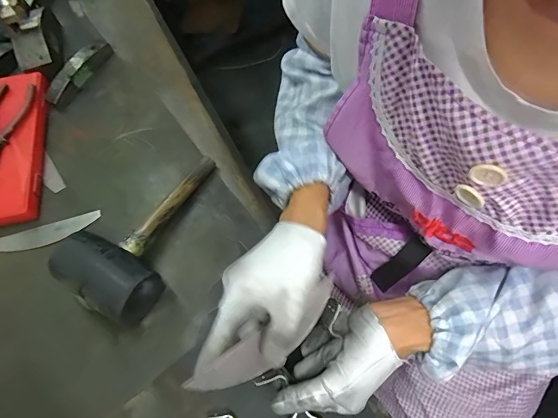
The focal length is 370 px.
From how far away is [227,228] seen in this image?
1.590 feet

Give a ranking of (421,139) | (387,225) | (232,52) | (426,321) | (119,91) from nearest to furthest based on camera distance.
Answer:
(421,139), (426,321), (387,225), (119,91), (232,52)

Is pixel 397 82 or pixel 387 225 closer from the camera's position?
pixel 397 82

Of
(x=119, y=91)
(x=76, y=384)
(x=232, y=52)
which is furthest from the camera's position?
(x=232, y=52)

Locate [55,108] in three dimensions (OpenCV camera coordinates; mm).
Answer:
(-352, -158, 569)

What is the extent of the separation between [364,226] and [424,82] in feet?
0.637

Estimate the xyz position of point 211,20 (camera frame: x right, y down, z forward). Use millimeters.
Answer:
(-272, -763, 1470)

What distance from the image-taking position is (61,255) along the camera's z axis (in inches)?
16.14

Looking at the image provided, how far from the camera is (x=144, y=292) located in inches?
15.75

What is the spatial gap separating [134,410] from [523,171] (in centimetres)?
42.2

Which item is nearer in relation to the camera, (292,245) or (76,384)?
(292,245)

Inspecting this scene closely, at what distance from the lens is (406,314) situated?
1.083 ft

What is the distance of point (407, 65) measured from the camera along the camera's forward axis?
240 mm

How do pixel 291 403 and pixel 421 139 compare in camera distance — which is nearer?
pixel 421 139

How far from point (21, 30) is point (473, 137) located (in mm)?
677

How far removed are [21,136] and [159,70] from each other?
0.234 metres

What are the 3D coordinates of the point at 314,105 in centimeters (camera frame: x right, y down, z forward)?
(3.6, -10.6, 37.6)

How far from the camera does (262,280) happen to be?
277 mm

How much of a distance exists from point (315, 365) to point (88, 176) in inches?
16.03

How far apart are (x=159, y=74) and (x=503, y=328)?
0.589 meters

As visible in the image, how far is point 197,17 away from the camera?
140.8 centimetres

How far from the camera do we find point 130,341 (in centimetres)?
43.3

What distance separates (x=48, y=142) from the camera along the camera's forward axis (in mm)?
547
